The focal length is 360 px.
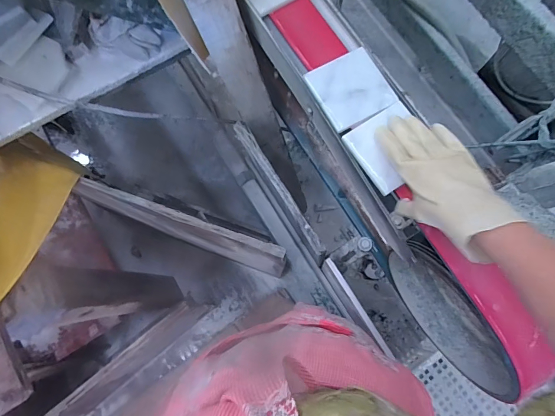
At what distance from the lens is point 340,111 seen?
51.6cm

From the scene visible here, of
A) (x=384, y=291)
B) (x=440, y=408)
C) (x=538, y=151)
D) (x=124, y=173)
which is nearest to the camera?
(x=538, y=151)

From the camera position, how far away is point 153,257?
125.2 cm

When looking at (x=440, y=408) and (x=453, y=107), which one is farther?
(x=453, y=107)

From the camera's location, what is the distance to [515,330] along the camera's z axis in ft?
1.444

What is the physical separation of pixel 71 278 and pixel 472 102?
1220mm

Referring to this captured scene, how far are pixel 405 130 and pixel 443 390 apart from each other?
2.633 ft

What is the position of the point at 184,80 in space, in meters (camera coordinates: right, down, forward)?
(-0.300, -0.414, 1.175)

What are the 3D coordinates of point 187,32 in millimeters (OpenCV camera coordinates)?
(-135, -266, 549)

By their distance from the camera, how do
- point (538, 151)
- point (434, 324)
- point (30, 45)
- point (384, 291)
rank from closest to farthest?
point (30, 45) → point (434, 324) → point (538, 151) → point (384, 291)

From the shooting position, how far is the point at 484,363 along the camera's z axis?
0.637 metres

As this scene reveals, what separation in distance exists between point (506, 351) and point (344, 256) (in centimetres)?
36.3

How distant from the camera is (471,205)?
37.7 centimetres

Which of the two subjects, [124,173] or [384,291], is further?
[124,173]

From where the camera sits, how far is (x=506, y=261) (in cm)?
33.8

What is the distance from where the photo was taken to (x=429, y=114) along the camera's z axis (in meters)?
1.388

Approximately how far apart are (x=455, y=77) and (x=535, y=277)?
1071mm

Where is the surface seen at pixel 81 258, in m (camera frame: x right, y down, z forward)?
(-0.509, 0.132, 0.940)

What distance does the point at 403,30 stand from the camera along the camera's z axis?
51.45 inches

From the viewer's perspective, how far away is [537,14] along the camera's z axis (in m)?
0.864

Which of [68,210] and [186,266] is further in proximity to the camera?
[186,266]

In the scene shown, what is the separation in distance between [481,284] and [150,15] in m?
0.587

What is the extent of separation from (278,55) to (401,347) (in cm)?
99.6
